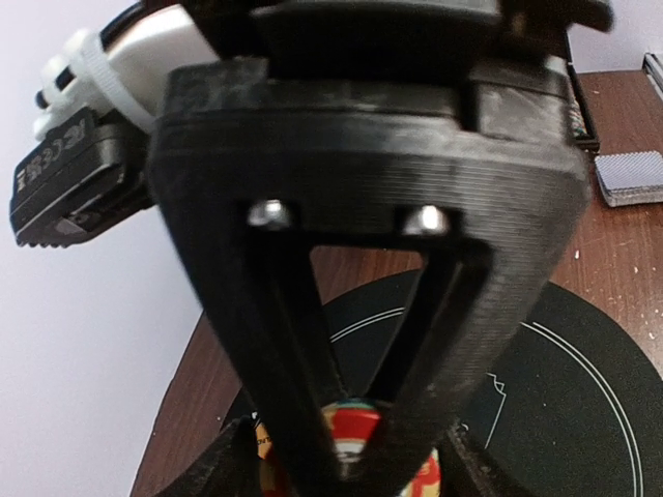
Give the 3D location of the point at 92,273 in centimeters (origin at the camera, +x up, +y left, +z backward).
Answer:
(-2.0, 33.8, -39.2)

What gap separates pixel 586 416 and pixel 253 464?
26.7 centimetres

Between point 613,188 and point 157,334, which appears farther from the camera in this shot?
point 157,334

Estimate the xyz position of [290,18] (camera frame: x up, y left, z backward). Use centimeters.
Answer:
(2.8, 0.6, -3.4)

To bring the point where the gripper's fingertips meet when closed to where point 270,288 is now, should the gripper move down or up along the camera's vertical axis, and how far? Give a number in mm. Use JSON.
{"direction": "up", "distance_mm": 48}

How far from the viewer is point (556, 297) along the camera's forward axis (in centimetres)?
28.1

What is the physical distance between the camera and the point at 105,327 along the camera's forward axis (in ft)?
1.322

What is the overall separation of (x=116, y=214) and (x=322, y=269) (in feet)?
1.188

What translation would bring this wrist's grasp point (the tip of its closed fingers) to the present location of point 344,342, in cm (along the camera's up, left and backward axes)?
(-3.8, -0.2, -27.7)

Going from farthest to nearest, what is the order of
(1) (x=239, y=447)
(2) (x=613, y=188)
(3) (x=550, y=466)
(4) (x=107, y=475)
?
(4) (x=107, y=475) > (2) (x=613, y=188) > (3) (x=550, y=466) > (1) (x=239, y=447)

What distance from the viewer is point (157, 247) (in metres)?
0.479

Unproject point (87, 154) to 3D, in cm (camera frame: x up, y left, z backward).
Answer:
(2.5, 6.2, -6.7)

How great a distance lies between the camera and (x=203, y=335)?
0.498 m

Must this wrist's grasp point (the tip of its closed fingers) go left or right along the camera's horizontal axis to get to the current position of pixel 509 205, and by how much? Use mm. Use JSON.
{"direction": "right", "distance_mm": 20}

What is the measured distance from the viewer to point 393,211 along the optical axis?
4.3cm

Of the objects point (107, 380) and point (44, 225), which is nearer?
point (44, 225)

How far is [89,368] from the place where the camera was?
14.82 inches

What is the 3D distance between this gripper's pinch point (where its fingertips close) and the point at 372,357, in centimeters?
25.7

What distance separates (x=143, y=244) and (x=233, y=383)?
0.794 feet

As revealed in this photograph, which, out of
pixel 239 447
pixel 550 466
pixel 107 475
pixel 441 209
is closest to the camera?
pixel 441 209

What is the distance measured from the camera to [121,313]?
42.6 cm

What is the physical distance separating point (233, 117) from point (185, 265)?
22mm

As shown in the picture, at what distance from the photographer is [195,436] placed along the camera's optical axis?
39.0 cm

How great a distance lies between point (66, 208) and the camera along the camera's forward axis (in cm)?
7.5

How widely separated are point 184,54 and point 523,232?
0.073 m

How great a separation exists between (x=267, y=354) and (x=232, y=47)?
0.153 feet

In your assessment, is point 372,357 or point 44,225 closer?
point 44,225
